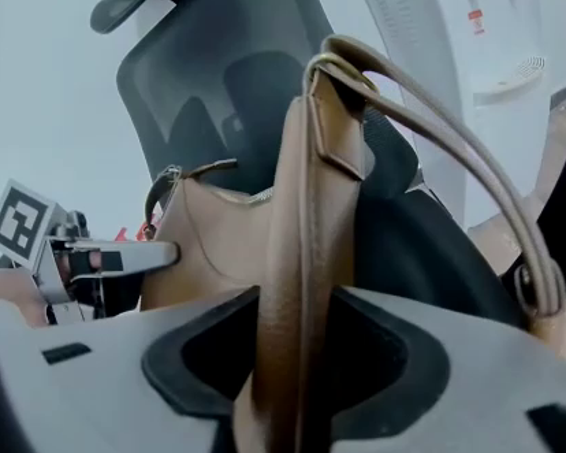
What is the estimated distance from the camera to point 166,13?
11.33 inches

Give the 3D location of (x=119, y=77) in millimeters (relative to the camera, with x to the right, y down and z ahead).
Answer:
(-446, -369, 379)

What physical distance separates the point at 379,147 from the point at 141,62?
57.8 centimetres

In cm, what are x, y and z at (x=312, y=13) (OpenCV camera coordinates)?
(3.9, -30.5, 20.0)

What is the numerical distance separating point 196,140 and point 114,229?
768 mm

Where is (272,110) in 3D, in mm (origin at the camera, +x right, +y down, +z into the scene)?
(-17, -175, 281)

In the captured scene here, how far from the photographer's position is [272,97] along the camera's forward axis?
0.27m

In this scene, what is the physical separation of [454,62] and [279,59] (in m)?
0.29

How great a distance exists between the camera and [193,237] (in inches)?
7.68

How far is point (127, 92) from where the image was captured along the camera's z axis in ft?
1.27

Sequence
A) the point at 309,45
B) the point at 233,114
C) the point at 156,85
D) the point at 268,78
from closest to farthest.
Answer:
the point at 309,45
the point at 268,78
the point at 233,114
the point at 156,85

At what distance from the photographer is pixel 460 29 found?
0.16 meters

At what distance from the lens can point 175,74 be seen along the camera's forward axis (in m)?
0.32

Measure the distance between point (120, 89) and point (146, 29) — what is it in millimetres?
171

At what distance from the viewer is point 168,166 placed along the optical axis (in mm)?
382

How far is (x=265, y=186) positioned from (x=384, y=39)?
1.664ft

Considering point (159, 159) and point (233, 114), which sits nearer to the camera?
point (233, 114)

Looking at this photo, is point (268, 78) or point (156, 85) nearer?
point (268, 78)

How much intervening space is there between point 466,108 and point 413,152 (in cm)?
17.6

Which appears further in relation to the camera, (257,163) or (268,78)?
(257,163)

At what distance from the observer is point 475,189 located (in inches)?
15.40

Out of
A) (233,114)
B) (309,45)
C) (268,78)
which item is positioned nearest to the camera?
(309,45)

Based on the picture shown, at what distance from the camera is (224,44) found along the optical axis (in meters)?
0.27
